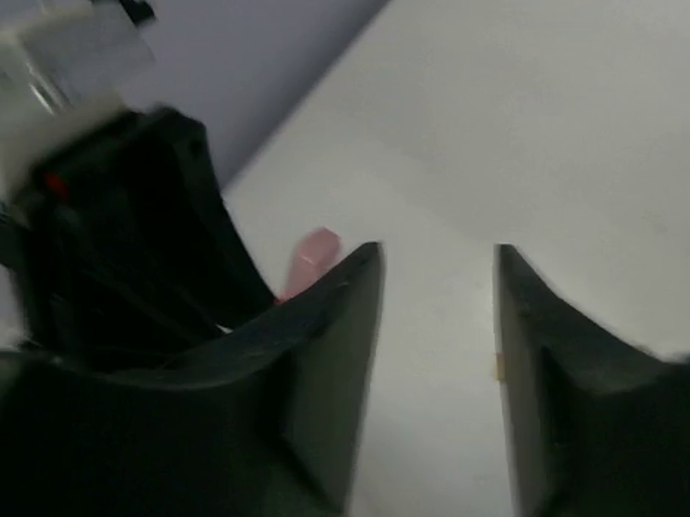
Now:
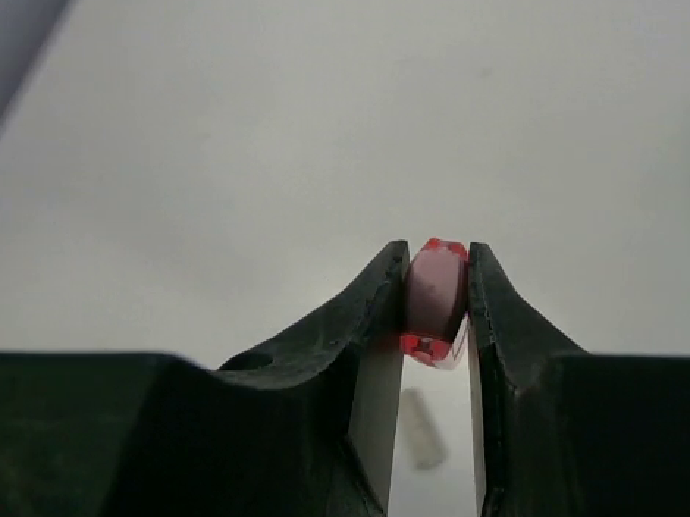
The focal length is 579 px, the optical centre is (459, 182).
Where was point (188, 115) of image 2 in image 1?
[491, 79]
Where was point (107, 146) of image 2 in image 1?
[419, 89]
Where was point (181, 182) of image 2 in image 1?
[474, 131]
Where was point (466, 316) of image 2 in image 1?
on the gripper
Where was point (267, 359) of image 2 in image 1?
on the gripper
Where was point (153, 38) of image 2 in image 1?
[473, 12]
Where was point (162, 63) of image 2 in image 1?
[477, 34]
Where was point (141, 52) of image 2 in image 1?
[461, 21]
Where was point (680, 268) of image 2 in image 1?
out of view
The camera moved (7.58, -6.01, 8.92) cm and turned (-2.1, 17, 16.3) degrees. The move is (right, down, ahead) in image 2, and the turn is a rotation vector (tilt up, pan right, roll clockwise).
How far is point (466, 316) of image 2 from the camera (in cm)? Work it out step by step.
Same point in image 1: it moves with the camera, so can't triangulate
Depth ≈ 9.6 cm
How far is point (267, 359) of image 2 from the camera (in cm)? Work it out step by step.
Same point in image 1: it moves with the camera, so can't triangulate
Depth ≈ 7.6 cm
